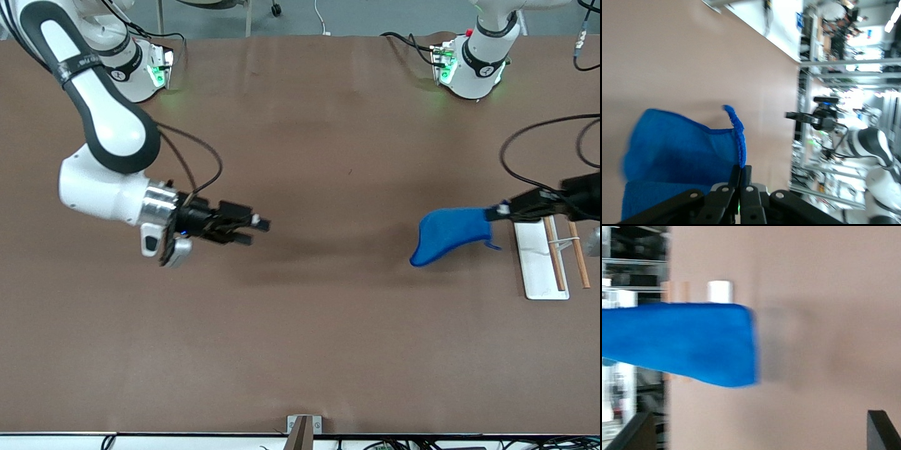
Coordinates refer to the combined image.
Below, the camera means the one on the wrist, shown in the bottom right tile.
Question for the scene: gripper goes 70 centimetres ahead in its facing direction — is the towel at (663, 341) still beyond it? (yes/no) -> no
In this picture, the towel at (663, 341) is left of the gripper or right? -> left
